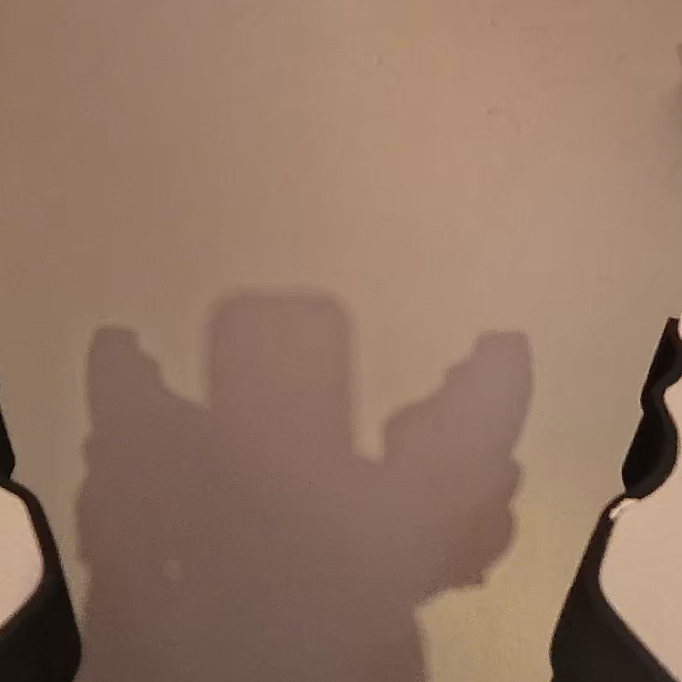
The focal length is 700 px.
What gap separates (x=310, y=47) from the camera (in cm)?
26.3

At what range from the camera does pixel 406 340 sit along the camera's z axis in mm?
237

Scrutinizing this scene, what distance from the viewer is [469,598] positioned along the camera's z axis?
21.8 centimetres

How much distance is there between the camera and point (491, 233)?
242 mm

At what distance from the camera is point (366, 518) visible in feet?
0.741

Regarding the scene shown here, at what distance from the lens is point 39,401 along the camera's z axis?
9.56 inches

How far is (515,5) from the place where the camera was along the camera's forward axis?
259mm

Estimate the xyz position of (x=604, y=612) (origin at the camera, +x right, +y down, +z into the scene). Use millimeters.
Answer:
(26, 27, 69)

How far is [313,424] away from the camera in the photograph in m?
0.234

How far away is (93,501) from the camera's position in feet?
0.768
